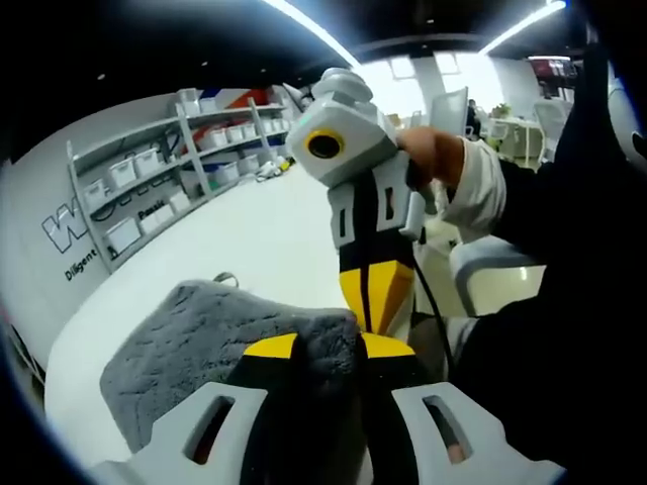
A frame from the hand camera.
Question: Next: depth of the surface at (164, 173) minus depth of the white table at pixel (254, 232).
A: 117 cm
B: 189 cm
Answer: B

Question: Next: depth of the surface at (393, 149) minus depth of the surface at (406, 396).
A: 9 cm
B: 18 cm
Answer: A

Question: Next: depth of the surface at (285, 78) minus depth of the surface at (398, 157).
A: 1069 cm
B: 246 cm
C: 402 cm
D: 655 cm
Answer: C

